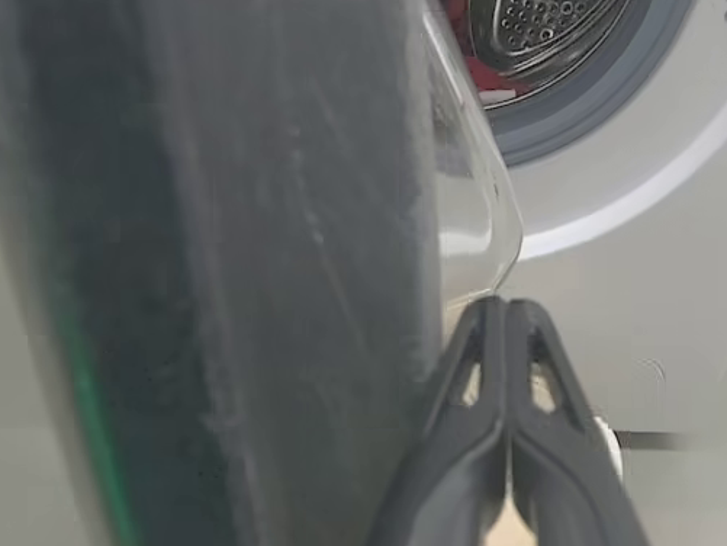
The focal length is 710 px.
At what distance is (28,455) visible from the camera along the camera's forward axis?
1.966 feet

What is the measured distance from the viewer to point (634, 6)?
1.476ft

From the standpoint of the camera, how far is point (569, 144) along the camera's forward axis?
0.52 metres

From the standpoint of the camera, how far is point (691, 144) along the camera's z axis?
49.7 cm

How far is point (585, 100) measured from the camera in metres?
0.50

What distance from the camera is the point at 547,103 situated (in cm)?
50.5

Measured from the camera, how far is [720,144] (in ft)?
1.60
